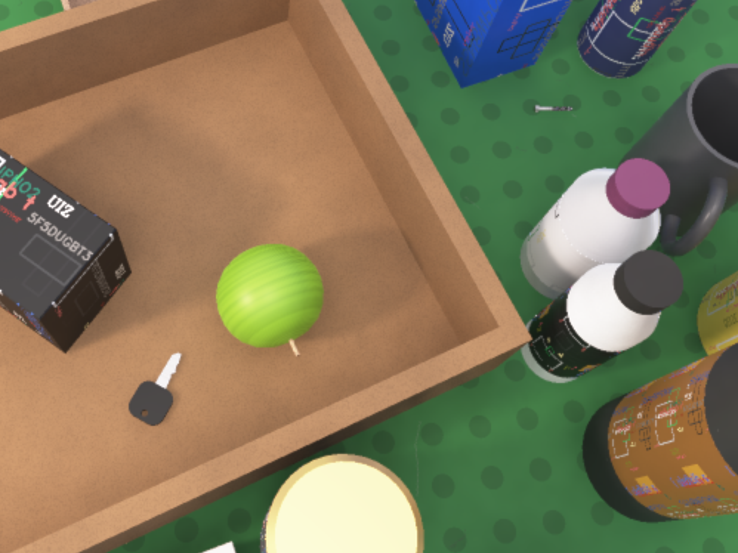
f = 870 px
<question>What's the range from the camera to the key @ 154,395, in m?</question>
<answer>roughly 0.517 m</answer>
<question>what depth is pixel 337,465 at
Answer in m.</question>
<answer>roughly 0.418 m</answer>
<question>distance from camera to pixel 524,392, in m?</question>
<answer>roughly 0.558 m</answer>
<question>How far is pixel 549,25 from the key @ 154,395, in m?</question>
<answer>roughly 0.355 m</answer>
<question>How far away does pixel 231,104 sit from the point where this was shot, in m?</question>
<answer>roughly 0.590 m</answer>
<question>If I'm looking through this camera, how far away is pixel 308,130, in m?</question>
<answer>roughly 0.592 m</answer>
